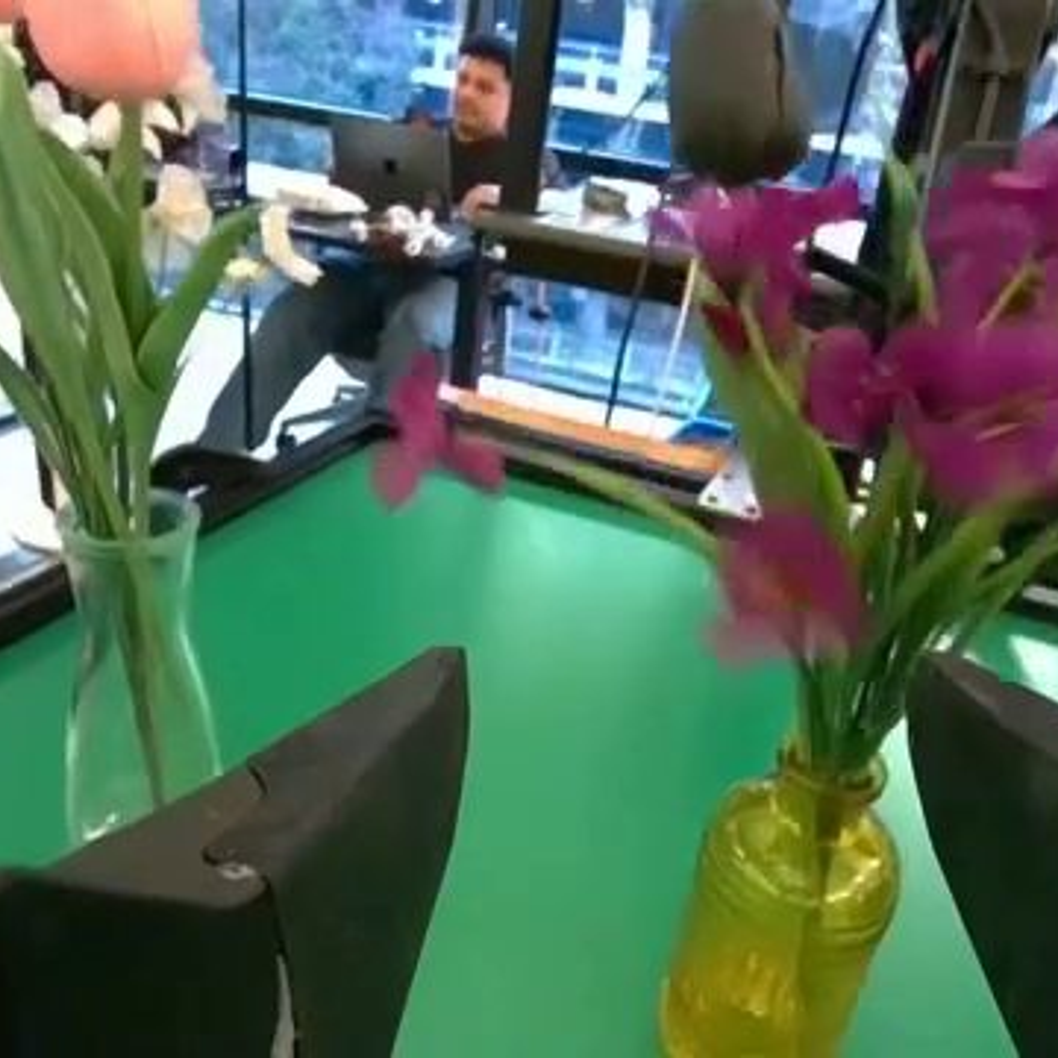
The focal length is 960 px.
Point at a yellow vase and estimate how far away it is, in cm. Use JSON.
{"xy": [800, 865], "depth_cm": 27.8}
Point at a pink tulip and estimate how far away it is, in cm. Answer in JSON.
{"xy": [116, 45], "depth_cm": 19.6}
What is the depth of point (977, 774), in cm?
8.8
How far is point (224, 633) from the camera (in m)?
0.519
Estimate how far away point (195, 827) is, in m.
0.065
